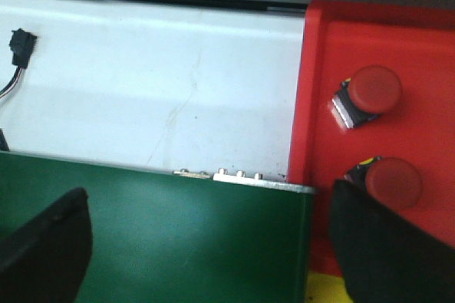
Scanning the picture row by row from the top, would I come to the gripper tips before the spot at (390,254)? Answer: Yes.
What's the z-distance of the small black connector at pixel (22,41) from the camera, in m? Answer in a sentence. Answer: I'd say 0.392 m.
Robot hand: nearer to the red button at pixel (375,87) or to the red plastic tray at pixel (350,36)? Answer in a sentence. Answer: The answer is the red button.
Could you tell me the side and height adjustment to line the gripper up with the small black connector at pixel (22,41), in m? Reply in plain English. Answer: Needs 0.192 m to the left and 0.000 m up to point at the small black connector at pixel (22,41).
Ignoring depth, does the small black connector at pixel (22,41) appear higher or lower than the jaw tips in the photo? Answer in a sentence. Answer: In the photo, the small black connector at pixel (22,41) appears higher than the jaw tips.
